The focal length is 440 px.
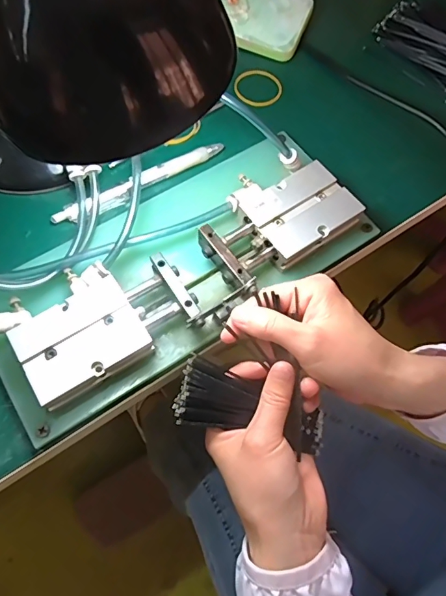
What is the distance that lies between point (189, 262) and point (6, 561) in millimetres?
887

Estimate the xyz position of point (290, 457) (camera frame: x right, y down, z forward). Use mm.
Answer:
(41, 98, 273)

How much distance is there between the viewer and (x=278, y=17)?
0.424m

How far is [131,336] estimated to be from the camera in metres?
0.273

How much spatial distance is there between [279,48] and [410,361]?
0.312 metres

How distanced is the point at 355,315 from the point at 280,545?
0.143m

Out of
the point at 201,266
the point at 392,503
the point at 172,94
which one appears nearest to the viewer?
the point at 172,94

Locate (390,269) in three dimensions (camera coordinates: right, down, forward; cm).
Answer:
(44.2, -7.5, 118.1)

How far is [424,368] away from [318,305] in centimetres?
7.6

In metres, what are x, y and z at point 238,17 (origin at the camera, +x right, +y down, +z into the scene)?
(0.015, -0.268, 0.421)

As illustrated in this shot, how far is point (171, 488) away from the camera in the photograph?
560 mm

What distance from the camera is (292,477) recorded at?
10.56 inches

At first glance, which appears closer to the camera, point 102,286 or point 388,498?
point 102,286

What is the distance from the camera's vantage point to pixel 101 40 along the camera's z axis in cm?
16.3

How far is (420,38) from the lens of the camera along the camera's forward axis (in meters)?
0.425

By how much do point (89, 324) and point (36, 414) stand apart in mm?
62

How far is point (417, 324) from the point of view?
3.480 ft

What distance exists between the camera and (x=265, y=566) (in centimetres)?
25.5

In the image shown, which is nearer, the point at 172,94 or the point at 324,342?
the point at 172,94

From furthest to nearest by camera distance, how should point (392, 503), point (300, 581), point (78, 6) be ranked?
point (392, 503), point (300, 581), point (78, 6)

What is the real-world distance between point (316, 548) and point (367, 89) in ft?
1.216

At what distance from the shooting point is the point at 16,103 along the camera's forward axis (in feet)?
0.578

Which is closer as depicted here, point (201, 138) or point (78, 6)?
point (78, 6)
